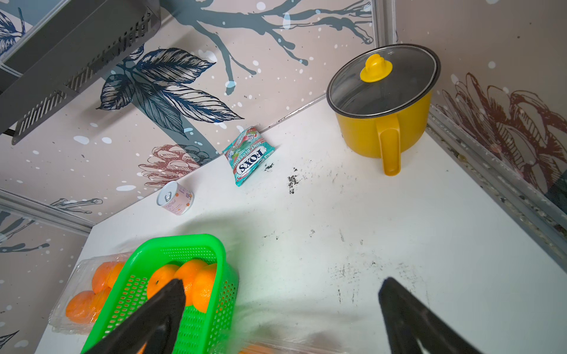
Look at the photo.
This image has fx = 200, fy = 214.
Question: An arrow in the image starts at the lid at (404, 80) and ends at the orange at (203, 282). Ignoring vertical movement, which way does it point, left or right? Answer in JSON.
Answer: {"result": "left"}

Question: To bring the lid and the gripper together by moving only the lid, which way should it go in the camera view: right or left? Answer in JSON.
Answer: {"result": "left"}

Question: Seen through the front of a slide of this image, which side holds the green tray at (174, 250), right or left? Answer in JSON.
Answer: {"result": "left"}

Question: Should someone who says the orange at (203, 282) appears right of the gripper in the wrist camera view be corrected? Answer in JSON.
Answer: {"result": "yes"}

